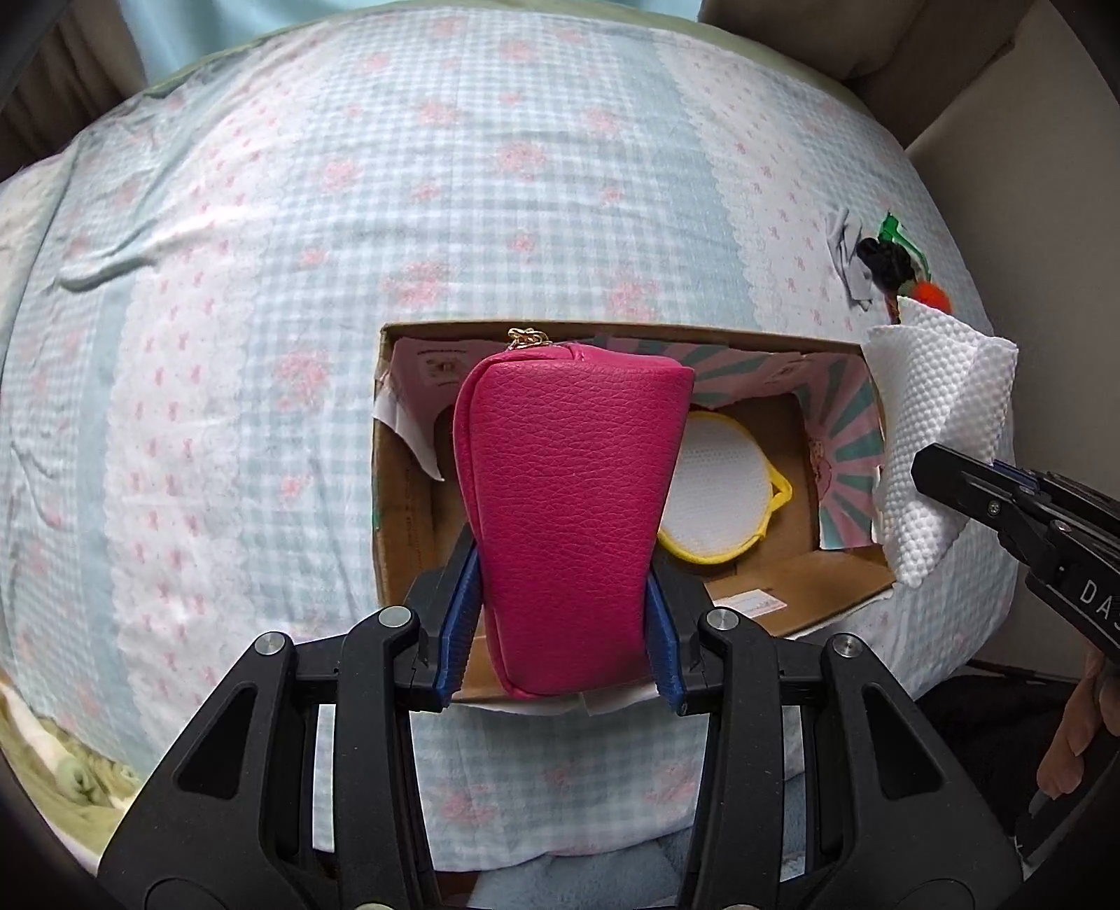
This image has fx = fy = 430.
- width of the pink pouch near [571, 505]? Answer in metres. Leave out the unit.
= 0.047
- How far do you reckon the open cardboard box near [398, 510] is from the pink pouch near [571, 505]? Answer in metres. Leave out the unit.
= 0.126
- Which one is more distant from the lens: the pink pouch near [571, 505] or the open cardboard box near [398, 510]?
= open cardboard box
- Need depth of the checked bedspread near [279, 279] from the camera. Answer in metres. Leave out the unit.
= 0.281
